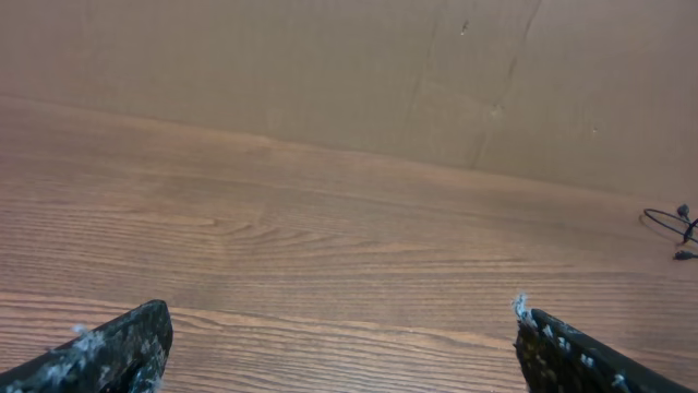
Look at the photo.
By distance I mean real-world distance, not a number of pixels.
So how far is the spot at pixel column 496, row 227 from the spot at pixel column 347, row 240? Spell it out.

Twenty-two centimetres.

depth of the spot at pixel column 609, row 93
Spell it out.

Sixty centimetres.

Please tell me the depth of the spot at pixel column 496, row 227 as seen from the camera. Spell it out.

Forty-nine centimetres.

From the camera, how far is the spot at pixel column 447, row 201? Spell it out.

Fifty-three centimetres.

